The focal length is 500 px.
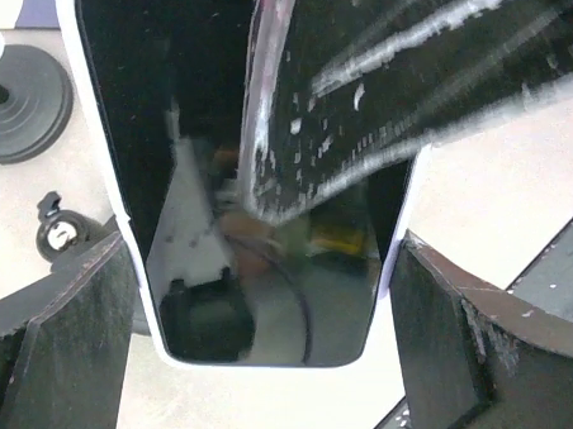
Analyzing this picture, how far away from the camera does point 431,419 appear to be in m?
0.11

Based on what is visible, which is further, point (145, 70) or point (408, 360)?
point (408, 360)

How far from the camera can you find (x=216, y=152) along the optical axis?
0.370 feet

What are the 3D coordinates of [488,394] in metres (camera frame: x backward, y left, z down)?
(-0.083, -0.032, 0.029)

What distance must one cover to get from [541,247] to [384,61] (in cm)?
37.6

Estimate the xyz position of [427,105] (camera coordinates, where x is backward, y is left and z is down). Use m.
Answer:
(-0.085, -0.024, -0.019)

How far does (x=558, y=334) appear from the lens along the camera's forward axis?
0.08 meters

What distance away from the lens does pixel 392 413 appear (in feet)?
1.26

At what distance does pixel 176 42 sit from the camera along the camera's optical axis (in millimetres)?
92

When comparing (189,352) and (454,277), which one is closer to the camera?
(454,277)

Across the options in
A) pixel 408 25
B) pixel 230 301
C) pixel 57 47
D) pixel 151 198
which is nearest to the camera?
pixel 408 25

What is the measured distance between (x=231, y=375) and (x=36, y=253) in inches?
7.61

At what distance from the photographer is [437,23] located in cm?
7.3

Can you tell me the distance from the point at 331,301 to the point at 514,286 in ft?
0.96

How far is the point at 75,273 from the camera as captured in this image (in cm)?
10.5

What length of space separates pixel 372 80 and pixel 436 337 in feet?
0.19

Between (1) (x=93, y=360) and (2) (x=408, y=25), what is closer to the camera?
(2) (x=408, y=25)

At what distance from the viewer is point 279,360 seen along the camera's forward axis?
0.593 ft

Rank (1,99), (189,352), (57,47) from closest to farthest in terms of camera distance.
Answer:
(189,352) < (1,99) < (57,47)

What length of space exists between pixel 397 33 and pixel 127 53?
0.169 feet

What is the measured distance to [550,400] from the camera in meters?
0.07

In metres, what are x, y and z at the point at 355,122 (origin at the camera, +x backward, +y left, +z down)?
(-0.086, -0.012, -0.016)

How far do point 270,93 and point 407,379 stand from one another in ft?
0.28
